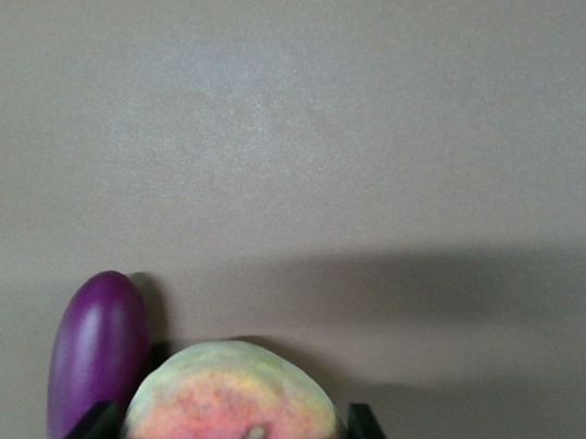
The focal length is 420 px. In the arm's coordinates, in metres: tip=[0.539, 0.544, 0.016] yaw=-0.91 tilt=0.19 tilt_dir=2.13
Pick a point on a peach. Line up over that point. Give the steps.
Peach: pixel (231, 434)
Going straight down, the gripper lands at: (236, 415)
Error right in the image ≈ 0.008 m
Error up in the image ≈ 0.012 m (measured in the arm's xy plane; from this camera angle, the point appears below the landing spot)
Image right, in the arm's axes = (cos(yaw), sin(yaw)) = (cos(-0.91), sin(-0.91)) = (0.614, -0.790)
Image up, in the arm's axes = (-sin(yaw), cos(yaw)) = (0.790, 0.614)
Move = error right · image right + error up · image up = 0.008 · (0.614, -0.790) + 0.012 · (0.790, 0.614) = (0.014, 0.001) m
Goal = tip + move = (0.539, 0.544) + (0.014, 0.001) = (0.553, 0.545) m
Distance to move = √(0.014² + 0.001²) = 0.014 m
Lined up before moving (within 0.02 m)? 0.014 < 0.02, so yes
